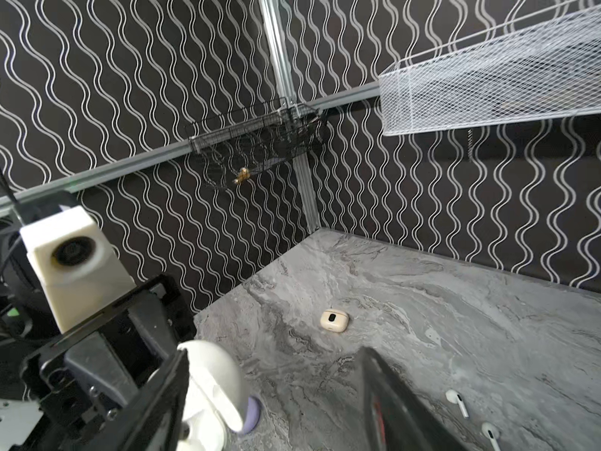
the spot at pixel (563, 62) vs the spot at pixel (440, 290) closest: The spot at pixel (563, 62)
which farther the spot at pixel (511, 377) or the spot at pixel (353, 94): The spot at pixel (353, 94)
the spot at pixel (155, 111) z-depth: 559 millimeters
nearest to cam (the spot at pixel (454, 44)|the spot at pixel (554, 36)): The spot at pixel (554, 36)
